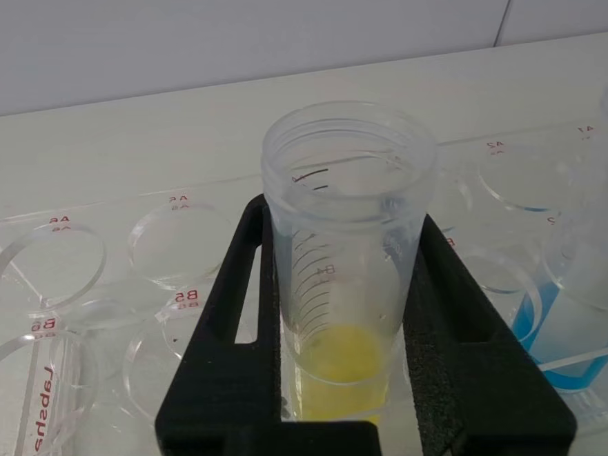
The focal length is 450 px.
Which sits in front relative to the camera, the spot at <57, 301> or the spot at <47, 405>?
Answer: spot at <47, 405>
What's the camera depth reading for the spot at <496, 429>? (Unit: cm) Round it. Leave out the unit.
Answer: 6
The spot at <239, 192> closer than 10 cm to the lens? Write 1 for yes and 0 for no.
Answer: 0
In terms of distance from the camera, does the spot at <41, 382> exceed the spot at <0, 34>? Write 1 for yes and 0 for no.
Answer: 0
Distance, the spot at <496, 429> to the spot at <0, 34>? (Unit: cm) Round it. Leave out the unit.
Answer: 31
